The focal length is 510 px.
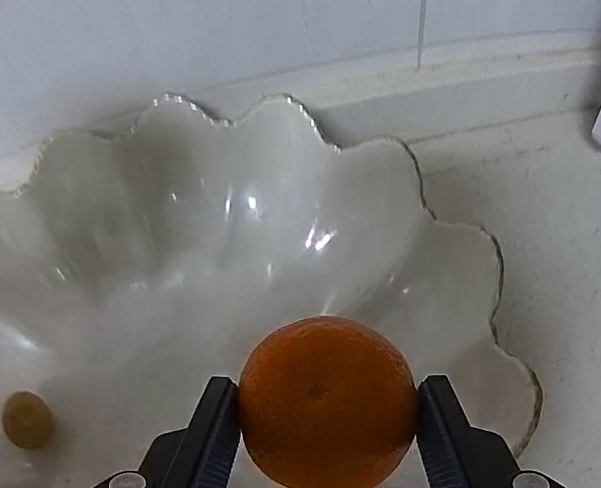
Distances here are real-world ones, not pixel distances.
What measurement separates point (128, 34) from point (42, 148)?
0.250 feet

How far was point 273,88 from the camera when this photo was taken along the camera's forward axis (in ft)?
0.921

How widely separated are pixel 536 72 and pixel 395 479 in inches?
10.44

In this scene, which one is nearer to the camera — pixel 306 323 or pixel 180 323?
pixel 306 323

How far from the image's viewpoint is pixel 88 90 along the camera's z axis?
24.9cm

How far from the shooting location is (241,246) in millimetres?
264

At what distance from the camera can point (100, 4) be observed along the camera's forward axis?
8.40 inches

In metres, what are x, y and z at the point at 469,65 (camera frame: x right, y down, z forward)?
(0.106, -0.114, 0.292)

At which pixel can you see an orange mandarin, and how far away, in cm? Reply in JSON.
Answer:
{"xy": [326, 403], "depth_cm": 10.4}

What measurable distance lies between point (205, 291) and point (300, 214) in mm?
65

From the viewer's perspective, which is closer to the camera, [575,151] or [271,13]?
[271,13]

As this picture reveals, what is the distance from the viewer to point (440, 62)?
0.291m

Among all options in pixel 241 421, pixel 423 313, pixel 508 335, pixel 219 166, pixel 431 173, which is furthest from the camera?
pixel 431 173

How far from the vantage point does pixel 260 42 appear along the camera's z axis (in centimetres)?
25.7

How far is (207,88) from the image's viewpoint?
27.1cm

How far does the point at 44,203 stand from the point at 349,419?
21.9cm

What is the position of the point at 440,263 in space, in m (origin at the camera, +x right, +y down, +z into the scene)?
(0.057, 0.008, 0.202)

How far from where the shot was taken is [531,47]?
29.2cm
